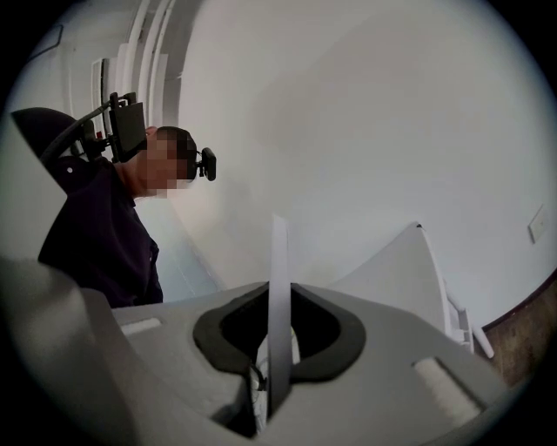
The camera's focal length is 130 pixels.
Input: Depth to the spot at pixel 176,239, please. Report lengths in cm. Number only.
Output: 80.5
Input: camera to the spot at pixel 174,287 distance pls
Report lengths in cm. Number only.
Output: 61.9
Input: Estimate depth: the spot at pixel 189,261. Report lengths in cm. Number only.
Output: 77.1
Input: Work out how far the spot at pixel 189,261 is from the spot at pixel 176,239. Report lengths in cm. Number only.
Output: 20.3
